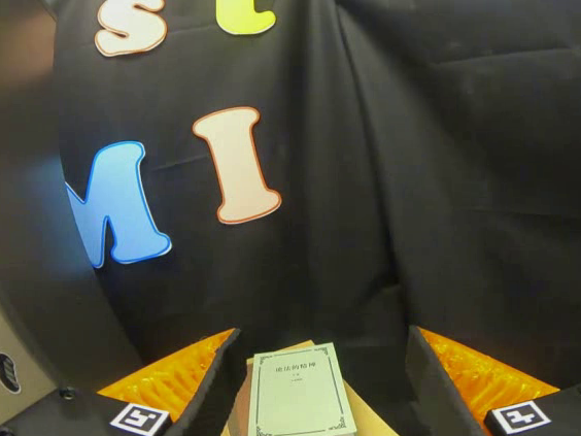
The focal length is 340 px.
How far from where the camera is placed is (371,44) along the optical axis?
0.71m

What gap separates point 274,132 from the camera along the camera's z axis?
0.81 m

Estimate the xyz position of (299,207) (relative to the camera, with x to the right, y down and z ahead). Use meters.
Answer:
(0.022, -0.030, 0.850)

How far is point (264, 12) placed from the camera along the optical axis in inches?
29.93

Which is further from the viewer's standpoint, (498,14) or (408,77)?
(408,77)

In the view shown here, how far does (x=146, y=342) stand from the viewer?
742mm

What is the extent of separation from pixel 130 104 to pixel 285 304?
71.2 centimetres

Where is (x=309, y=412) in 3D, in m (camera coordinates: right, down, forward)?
(0.022, 0.370, 0.461)

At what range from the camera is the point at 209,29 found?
723mm

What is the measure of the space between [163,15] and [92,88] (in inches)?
11.27

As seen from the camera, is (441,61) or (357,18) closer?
(441,61)

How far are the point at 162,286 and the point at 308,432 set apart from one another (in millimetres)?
510

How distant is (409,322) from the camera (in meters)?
0.85

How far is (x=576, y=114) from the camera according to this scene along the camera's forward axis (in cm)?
40.1

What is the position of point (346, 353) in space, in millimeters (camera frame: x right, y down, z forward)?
(168, 491, 957)

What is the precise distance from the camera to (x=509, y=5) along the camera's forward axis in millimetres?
417

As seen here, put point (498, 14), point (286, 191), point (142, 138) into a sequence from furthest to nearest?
1. point (286, 191)
2. point (142, 138)
3. point (498, 14)

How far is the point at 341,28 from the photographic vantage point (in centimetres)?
73.7

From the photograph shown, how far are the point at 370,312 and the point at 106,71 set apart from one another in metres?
1.01

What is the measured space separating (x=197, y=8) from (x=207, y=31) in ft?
0.30

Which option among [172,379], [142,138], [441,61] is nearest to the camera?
[172,379]

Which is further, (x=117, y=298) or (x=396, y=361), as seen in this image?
(x=396, y=361)

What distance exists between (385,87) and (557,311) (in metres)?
0.73
